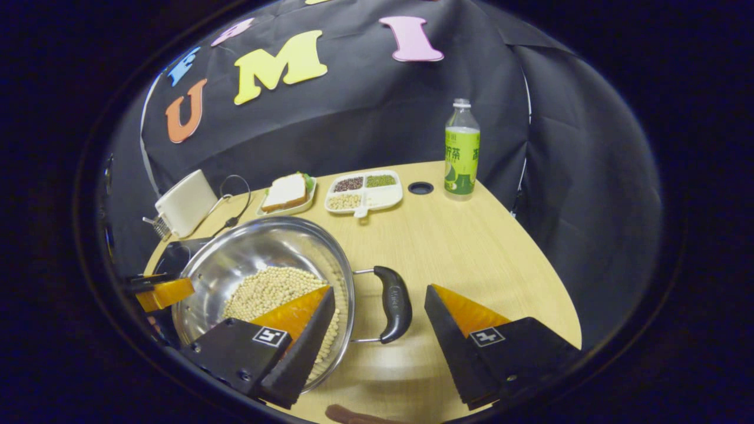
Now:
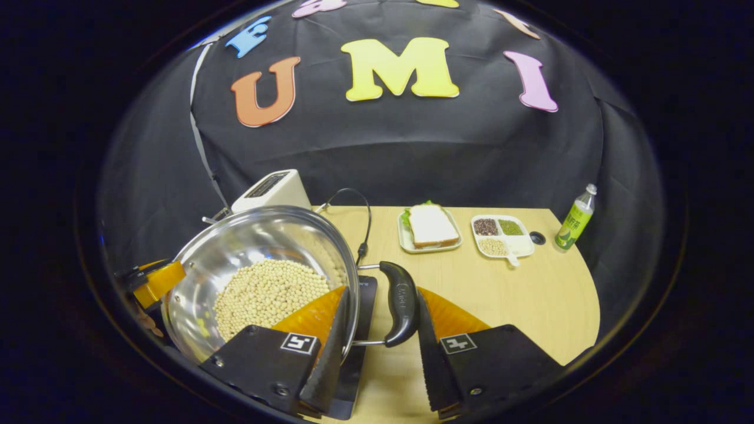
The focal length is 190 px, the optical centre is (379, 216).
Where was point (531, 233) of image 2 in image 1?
[413, 184]
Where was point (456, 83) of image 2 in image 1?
[325, 63]
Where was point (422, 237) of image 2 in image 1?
[270, 202]
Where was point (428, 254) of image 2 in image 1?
hidden
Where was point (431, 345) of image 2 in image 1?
on the gripper
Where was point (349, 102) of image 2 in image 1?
[236, 106]
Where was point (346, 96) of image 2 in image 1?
[234, 102]
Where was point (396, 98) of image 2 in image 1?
[272, 92]
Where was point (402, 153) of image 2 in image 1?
[282, 137]
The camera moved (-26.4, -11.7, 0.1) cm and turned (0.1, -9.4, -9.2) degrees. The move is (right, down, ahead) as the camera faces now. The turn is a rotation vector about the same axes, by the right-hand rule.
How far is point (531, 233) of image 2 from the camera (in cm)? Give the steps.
In image 1: (413, 184)
Lens distortion: too large to triangulate
Estimated depth: about 39.9 cm
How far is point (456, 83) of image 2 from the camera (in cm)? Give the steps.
In image 1: (325, 63)
Lens distortion: too large to triangulate
Estimated depth: about 41.1 cm
